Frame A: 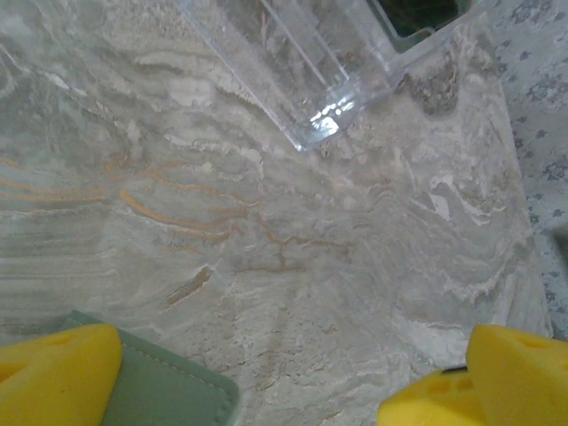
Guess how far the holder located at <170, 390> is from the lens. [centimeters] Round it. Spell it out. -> fifteen centimetres
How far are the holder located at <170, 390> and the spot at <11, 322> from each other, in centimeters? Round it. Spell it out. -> seven centimetres
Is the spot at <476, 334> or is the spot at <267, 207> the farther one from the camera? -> the spot at <267, 207>
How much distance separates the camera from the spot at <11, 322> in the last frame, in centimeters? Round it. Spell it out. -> twelve centimetres
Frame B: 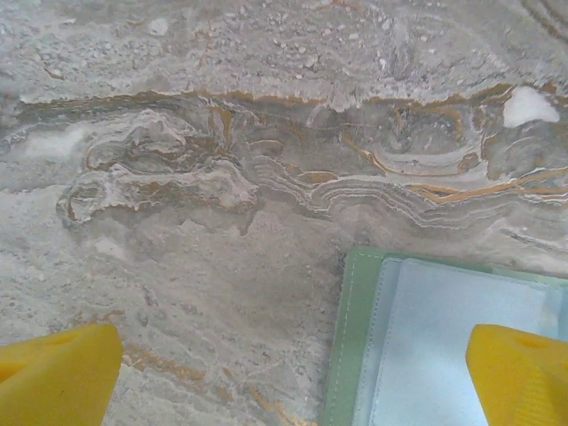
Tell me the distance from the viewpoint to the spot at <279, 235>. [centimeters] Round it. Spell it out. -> sixteen centimetres
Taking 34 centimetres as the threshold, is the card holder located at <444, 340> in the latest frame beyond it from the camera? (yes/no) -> no
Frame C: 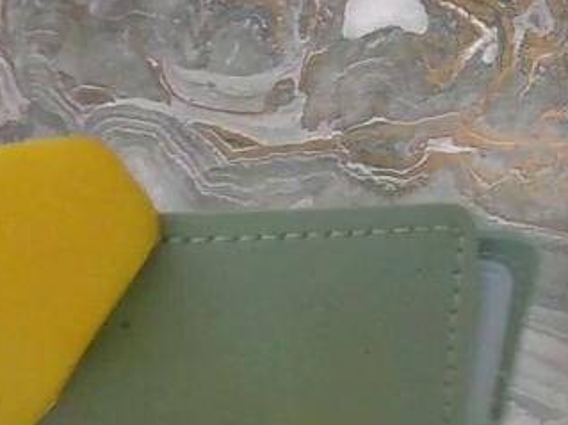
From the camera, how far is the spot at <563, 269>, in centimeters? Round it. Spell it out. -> fourteen centimetres
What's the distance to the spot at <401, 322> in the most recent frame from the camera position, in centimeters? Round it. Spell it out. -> nine centimetres
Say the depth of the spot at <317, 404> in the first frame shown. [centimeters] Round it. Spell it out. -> nineteen centimetres
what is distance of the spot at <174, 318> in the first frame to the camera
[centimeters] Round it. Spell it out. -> fifteen centimetres
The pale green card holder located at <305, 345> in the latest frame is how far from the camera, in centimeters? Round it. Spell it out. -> nine centimetres
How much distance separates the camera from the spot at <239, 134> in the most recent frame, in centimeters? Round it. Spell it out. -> eighteen centimetres
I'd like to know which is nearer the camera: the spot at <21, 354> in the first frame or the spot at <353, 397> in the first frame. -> the spot at <21, 354> in the first frame
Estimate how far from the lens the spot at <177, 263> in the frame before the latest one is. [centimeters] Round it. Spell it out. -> sixteen centimetres
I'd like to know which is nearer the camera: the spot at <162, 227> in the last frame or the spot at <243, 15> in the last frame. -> the spot at <162, 227> in the last frame
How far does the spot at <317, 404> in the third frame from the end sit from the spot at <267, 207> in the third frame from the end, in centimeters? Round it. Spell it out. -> eleven centimetres
